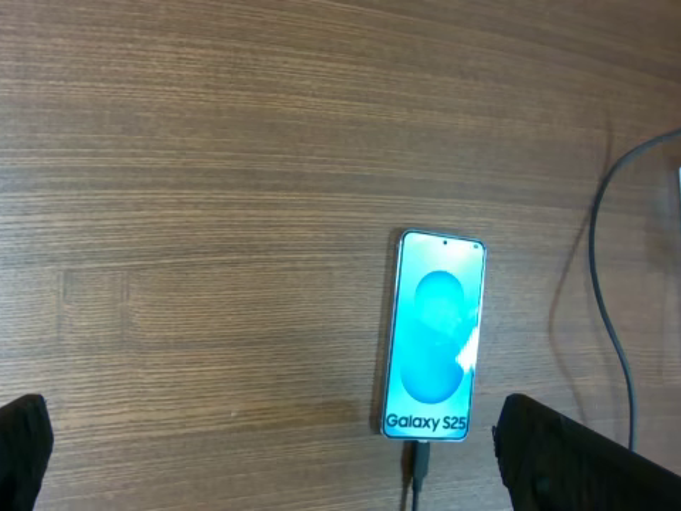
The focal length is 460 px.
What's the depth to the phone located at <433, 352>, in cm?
32.7 cm or so.

